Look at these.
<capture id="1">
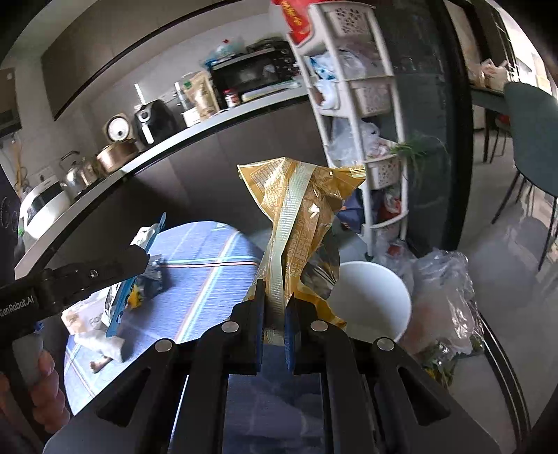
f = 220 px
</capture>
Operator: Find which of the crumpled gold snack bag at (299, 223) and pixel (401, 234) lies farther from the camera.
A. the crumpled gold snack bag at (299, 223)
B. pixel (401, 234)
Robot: B
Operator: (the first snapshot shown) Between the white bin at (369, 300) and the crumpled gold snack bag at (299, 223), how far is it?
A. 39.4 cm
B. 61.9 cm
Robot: A
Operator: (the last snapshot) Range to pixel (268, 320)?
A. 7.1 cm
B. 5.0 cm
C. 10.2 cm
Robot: C
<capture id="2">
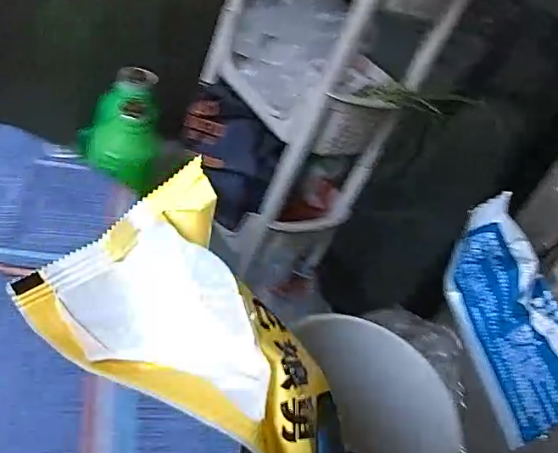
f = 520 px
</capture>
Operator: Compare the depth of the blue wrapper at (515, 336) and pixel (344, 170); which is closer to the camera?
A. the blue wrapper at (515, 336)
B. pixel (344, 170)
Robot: A
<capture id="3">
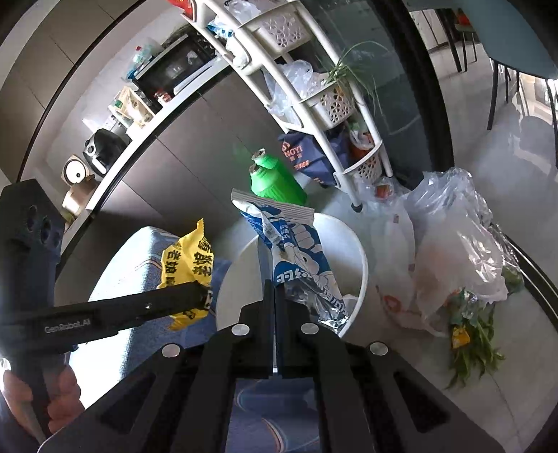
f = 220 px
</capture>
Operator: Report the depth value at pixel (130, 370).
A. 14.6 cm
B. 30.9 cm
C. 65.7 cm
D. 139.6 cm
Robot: A
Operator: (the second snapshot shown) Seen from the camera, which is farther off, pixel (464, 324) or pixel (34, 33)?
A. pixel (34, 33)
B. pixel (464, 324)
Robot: A
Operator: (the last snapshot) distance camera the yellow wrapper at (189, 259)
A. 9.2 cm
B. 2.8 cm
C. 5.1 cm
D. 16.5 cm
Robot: D
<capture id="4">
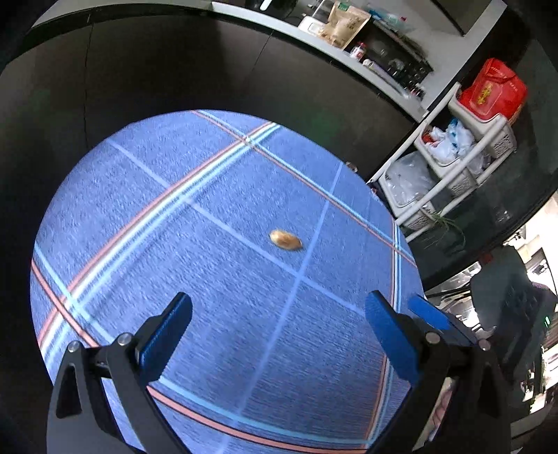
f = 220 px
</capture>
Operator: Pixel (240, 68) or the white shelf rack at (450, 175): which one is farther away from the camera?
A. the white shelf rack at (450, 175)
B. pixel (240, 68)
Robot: B
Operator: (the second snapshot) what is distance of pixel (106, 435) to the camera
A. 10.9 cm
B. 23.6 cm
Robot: B
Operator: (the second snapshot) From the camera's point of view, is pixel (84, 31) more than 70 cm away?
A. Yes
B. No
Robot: A
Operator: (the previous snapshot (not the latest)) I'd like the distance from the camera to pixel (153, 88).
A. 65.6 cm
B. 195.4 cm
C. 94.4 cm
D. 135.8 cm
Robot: C
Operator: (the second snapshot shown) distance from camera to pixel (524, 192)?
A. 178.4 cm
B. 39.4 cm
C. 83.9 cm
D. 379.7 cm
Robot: C
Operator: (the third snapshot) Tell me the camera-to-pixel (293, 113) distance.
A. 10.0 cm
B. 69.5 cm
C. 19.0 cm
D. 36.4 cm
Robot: B
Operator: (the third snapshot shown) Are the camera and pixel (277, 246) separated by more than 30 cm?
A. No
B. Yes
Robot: A
